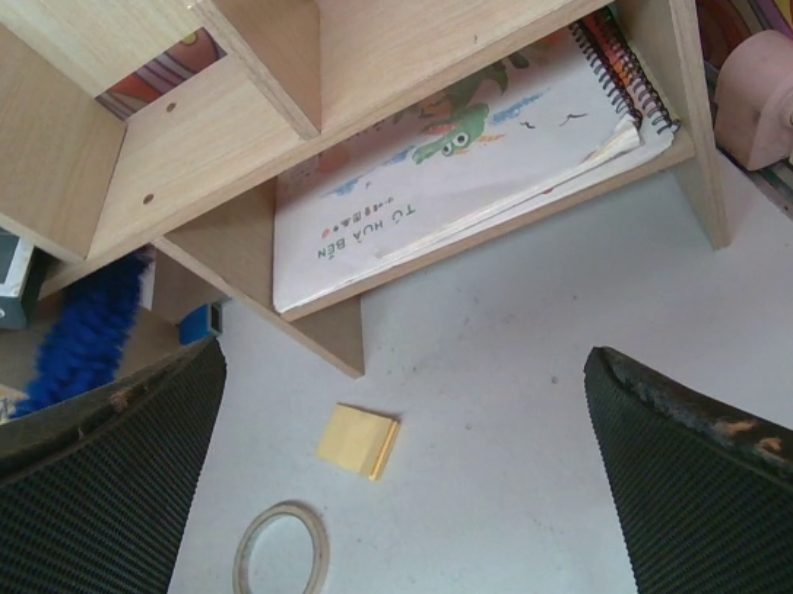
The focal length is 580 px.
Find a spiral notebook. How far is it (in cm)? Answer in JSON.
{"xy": [562, 114], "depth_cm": 38.1}
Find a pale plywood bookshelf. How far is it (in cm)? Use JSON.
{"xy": [449, 5], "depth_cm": 31.2}
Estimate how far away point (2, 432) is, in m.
0.086
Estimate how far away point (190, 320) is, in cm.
67.7
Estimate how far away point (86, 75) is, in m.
0.414
